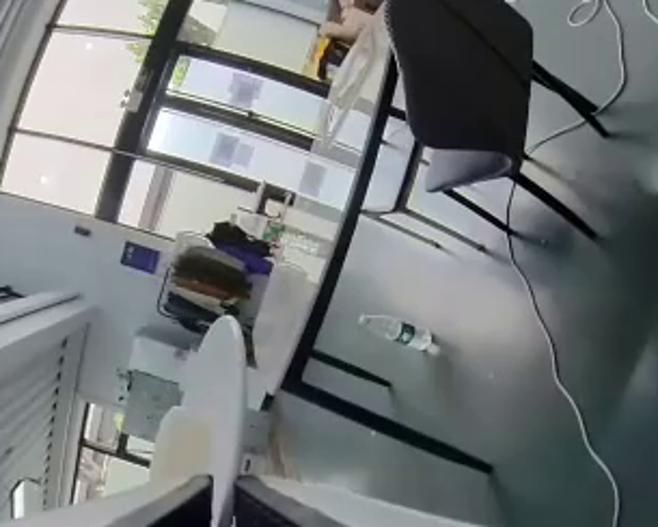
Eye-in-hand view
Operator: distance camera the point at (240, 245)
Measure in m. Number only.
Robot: 3.86
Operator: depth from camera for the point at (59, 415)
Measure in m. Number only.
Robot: 3.31
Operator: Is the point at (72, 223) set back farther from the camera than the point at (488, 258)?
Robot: yes
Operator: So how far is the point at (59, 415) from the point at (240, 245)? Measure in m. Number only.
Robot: 3.72
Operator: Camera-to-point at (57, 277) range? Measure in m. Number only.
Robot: 3.42
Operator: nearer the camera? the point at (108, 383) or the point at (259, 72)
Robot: point at (108, 383)
